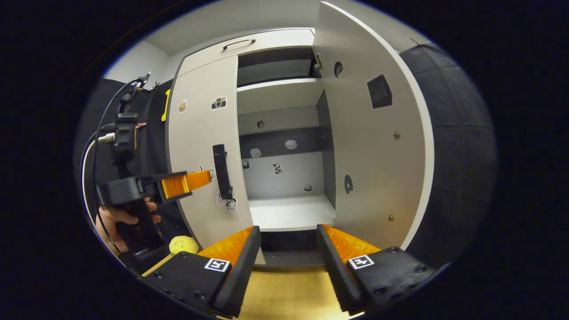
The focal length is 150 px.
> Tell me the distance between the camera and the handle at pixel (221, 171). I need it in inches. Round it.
Roughly 11 in.
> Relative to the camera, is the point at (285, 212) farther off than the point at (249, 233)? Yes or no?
Yes.
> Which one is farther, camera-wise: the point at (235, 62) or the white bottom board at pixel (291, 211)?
The white bottom board at pixel (291, 211).
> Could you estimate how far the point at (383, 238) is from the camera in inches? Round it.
Roughly 4 in.
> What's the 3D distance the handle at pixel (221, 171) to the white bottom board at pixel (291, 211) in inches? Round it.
Roughly 12 in.
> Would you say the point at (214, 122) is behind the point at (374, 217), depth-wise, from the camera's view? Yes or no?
Yes.
